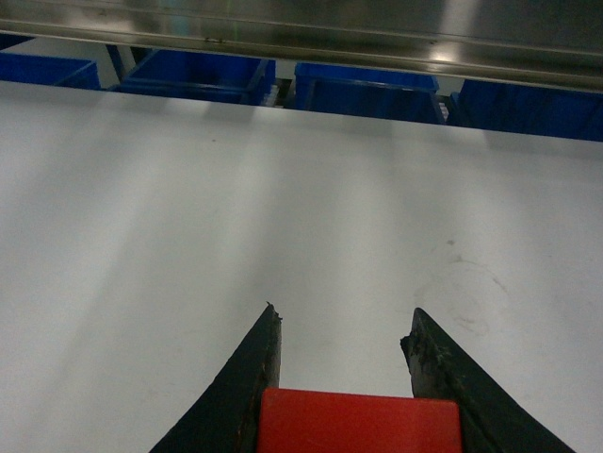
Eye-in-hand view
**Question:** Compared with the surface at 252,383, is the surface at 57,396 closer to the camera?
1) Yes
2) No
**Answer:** 2

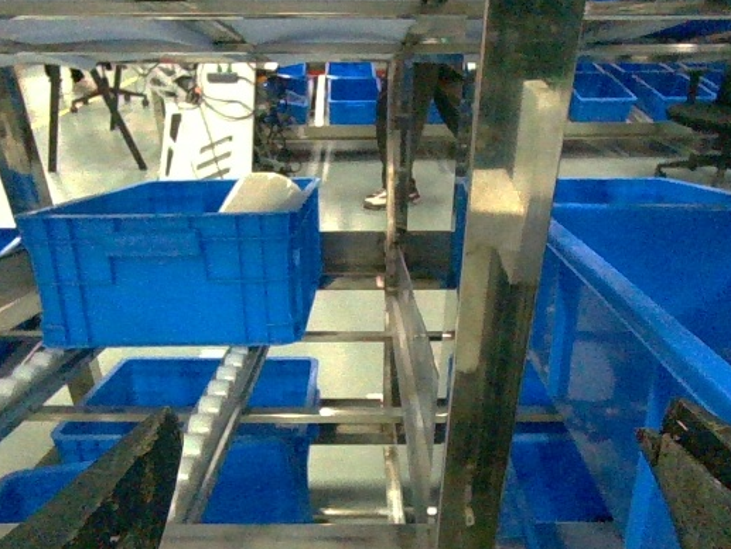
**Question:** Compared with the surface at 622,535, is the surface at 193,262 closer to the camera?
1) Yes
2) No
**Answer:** 2

